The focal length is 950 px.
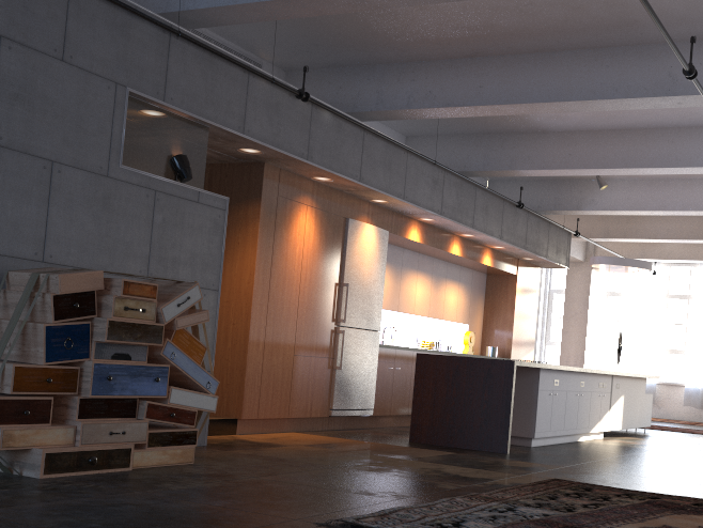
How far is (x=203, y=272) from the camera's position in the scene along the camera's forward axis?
8109 millimetres

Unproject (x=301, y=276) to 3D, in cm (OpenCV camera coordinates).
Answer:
(-52, 14, 1020)

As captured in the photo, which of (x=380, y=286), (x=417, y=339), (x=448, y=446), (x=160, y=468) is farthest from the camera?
(x=417, y=339)

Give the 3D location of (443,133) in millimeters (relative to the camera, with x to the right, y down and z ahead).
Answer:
(1251, -1761, 12859)

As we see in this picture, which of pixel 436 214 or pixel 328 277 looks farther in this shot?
pixel 436 214

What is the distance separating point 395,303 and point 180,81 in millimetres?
5994

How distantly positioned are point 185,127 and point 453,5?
2530 millimetres

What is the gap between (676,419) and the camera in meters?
21.7

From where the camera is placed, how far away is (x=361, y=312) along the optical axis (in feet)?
36.6

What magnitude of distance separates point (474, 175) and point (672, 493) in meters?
6.62

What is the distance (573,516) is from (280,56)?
6461mm

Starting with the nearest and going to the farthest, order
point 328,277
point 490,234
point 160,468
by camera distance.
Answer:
point 160,468
point 328,277
point 490,234

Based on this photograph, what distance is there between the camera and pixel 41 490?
5.25 meters

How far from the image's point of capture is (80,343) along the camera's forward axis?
6.09m

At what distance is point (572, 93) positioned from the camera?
9037mm

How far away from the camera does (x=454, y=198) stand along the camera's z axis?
40.2ft

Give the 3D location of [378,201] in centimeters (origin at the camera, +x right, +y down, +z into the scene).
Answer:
(33, -73, 1126)

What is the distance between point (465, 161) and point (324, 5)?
5743 mm

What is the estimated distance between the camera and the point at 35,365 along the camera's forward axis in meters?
5.82

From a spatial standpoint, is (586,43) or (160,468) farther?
(586,43)

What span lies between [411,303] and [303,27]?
524cm

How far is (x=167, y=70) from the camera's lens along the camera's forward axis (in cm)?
771
